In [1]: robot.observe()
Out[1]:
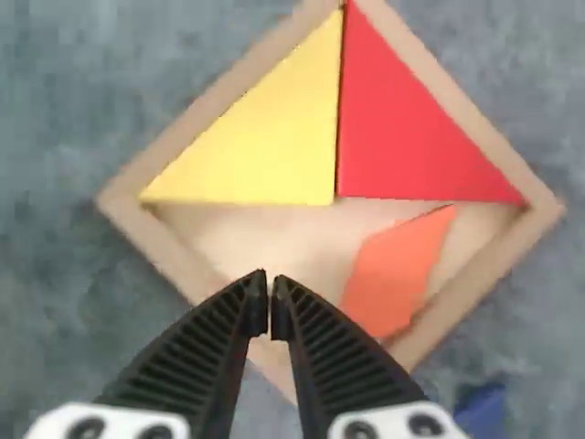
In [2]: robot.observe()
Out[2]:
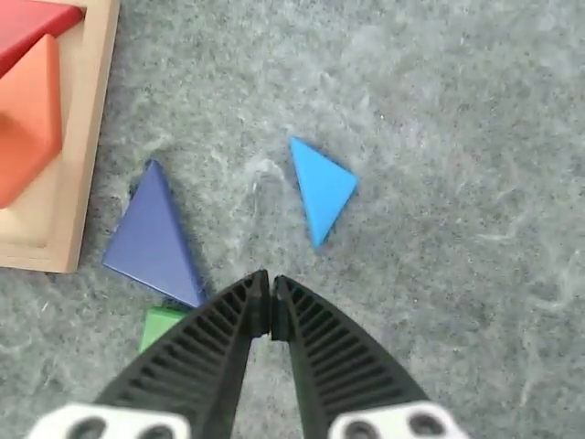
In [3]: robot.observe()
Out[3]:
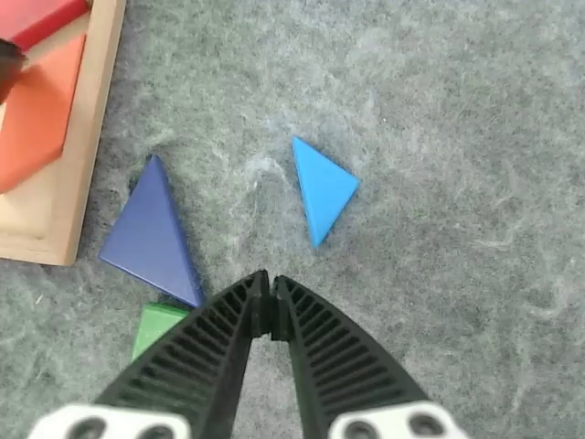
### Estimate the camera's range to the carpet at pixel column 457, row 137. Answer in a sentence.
That's 19 centimeters.

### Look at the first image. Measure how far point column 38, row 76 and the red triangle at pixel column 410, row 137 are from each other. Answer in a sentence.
The distance is about 14 centimeters.

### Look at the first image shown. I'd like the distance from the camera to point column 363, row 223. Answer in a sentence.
I'd estimate 15 centimeters.

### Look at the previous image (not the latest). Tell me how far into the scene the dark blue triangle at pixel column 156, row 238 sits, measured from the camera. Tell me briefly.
Around 17 centimeters.

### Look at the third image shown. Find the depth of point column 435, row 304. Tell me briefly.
18 centimeters, roughly.

